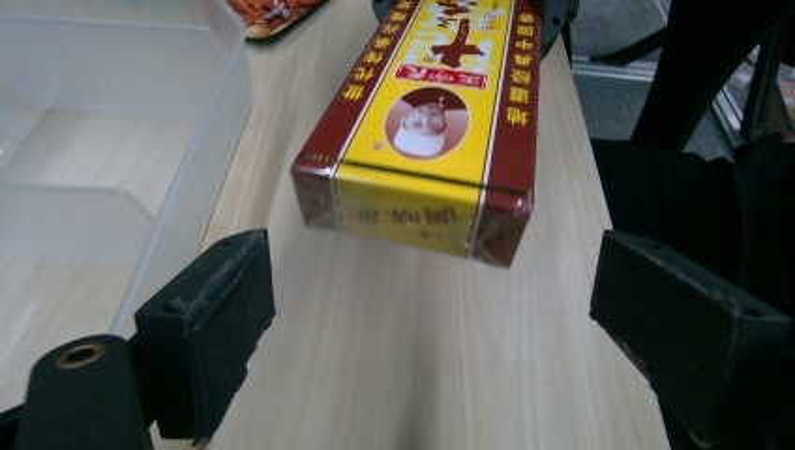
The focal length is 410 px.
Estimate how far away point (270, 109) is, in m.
0.26
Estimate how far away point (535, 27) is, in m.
0.15
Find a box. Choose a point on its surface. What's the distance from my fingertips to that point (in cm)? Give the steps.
Where the fingertips would meet: pixel (434, 248), depth ≈ 11.2 cm
Box: pixel (415, 164), depth ≈ 11.2 cm
Forward = object depth - fingertip depth = 11.2 - 11.2 = 0.0 cm
Right of the fingertips ≈ -0.5 cm
Down from the fingertips ≈ -2.3 cm
Distance = sqrt(forward^2 + right^2 + down^2) = sqrt(0.0^2 + (-0.5)^2 + (-2.3)^2) = 2.4 cm
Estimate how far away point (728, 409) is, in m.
0.06
